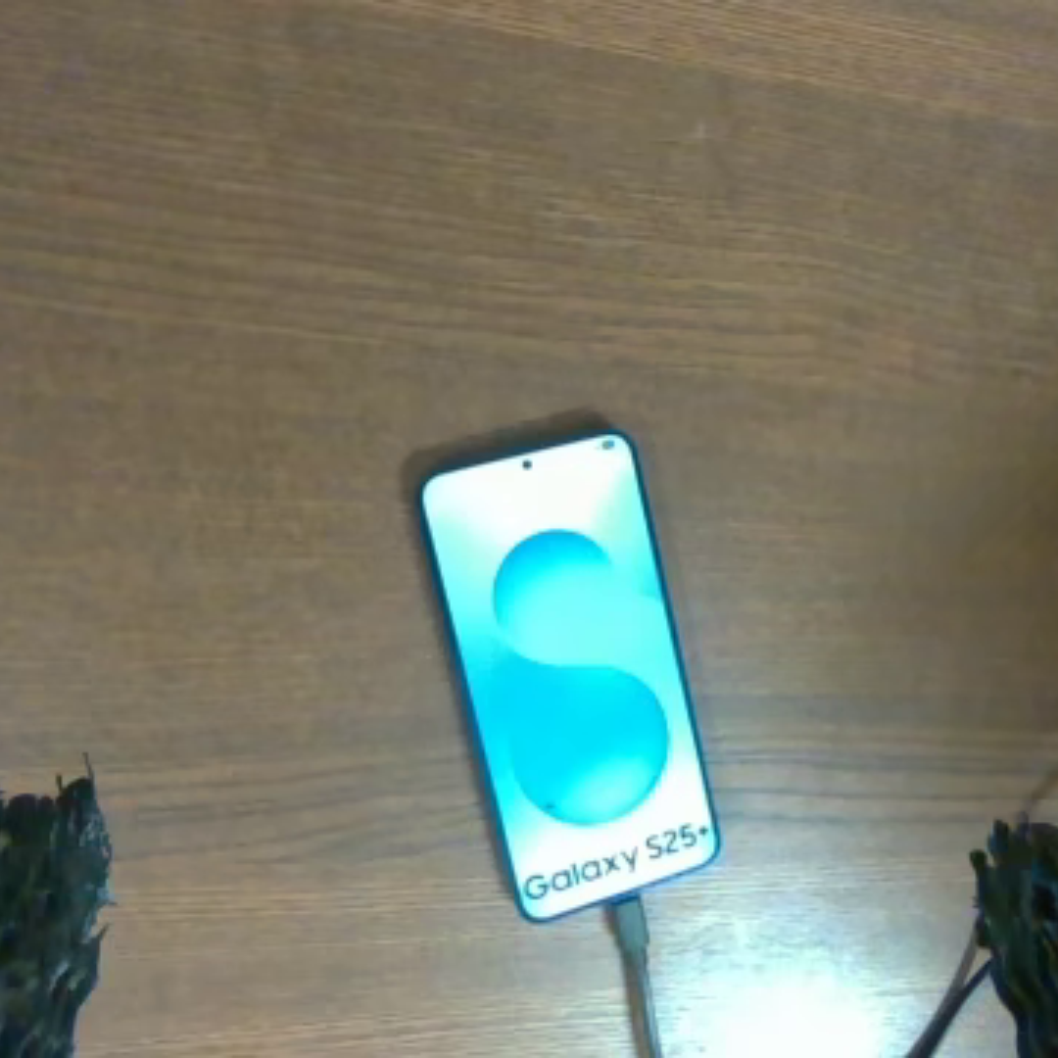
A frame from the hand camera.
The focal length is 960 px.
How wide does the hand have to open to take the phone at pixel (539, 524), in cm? The span of the phone at pixel (539, 524) from edge to edge is 7.3 cm.
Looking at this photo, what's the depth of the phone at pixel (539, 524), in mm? Along the camera's viewing axis, the phone at pixel (539, 524) is 315 mm out.
